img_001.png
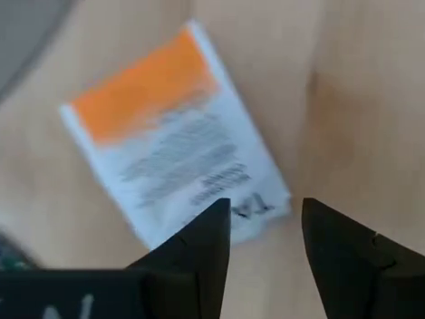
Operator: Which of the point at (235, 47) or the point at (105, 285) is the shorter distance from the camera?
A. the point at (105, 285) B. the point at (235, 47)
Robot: A
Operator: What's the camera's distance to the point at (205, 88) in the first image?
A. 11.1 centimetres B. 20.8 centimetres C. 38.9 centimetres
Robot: A
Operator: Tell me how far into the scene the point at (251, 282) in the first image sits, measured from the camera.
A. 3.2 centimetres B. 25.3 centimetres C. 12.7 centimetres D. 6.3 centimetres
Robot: C
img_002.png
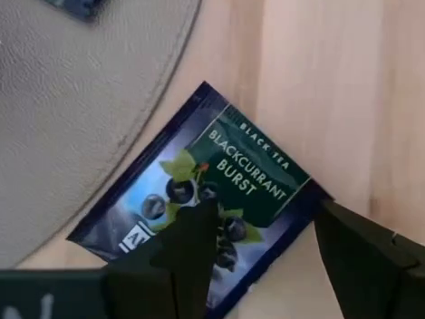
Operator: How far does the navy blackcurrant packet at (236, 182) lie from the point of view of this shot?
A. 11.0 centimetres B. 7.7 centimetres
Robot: A
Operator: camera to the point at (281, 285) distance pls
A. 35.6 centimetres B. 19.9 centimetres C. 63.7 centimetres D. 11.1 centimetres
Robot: D
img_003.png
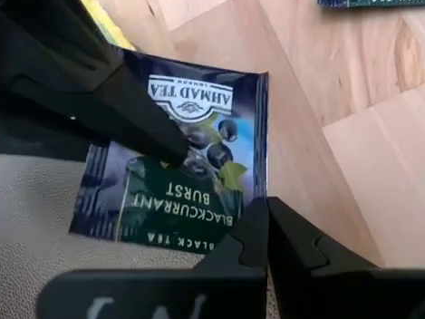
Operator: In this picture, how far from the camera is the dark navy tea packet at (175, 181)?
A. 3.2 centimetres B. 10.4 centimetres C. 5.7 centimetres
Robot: B
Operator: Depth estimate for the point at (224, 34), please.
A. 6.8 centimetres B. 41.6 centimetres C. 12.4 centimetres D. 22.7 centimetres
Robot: C
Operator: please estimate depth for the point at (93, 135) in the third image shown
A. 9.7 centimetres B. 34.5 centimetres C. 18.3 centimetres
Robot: A
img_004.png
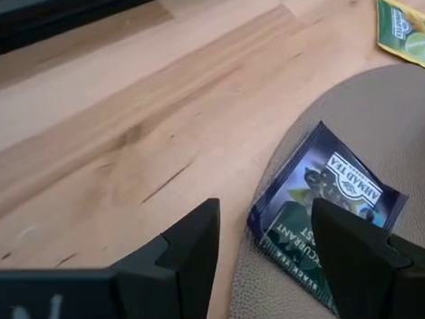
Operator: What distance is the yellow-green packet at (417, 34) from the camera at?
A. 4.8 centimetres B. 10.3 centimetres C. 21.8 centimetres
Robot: C
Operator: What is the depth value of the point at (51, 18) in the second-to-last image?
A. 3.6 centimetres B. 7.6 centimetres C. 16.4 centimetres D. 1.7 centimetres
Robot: B
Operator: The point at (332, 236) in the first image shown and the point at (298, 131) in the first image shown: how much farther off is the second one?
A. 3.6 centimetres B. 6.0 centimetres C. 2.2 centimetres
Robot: A
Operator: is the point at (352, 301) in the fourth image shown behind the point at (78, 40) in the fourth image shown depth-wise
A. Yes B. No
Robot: B
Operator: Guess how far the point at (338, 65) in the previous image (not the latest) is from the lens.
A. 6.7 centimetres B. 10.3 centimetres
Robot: B
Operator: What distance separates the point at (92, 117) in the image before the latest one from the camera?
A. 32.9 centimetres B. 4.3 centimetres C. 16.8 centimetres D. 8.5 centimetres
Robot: D
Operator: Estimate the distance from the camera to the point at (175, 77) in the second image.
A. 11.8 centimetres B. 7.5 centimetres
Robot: A
